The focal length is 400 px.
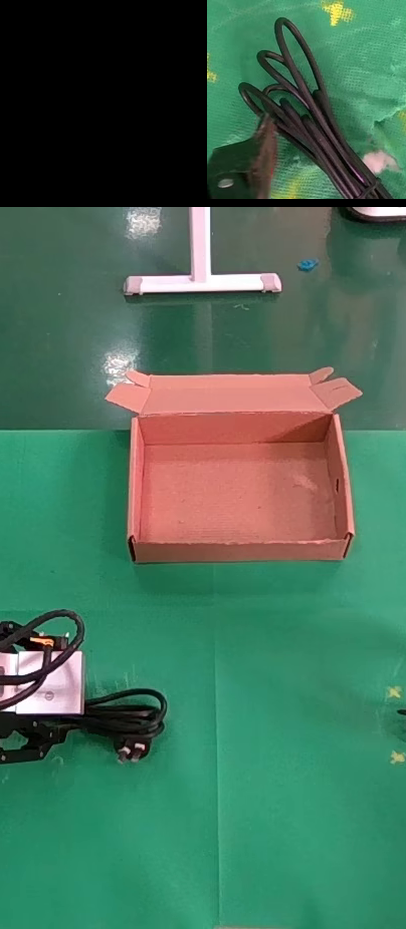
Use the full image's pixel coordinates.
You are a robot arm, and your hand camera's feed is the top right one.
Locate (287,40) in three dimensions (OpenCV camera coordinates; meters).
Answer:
(-0.009, -0.027, 0.188)

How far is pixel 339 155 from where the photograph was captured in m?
0.174

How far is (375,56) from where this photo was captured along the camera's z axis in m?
0.188

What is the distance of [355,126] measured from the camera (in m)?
0.183

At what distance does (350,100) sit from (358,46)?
0.088 feet

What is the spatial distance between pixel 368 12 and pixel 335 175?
8.0 cm

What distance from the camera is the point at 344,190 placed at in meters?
0.173

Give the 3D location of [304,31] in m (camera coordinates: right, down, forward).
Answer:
(-0.001, -0.032, 0.189)

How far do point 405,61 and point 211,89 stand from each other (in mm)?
91

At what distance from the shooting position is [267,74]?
7.29 inches

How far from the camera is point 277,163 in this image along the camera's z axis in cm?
18.0

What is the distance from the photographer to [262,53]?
0.604 feet

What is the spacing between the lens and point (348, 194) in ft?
0.567

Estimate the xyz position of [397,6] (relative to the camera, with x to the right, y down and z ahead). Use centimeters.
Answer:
(4.5, -4.5, 19.3)

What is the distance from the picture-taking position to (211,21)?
0.188 meters
